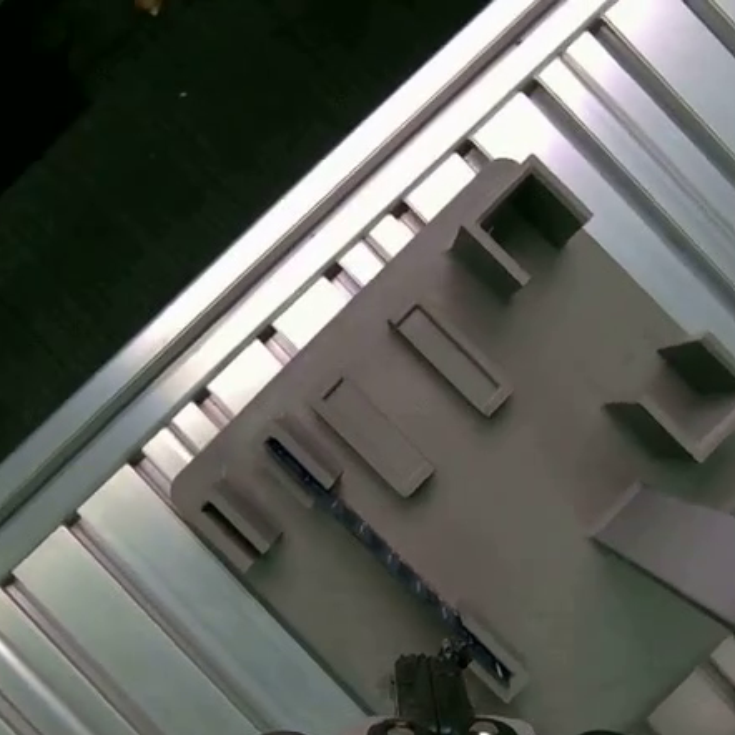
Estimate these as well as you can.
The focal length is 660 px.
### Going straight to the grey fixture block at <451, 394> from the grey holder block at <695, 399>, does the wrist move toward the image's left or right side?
left

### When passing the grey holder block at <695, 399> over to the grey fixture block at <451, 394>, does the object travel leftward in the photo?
yes

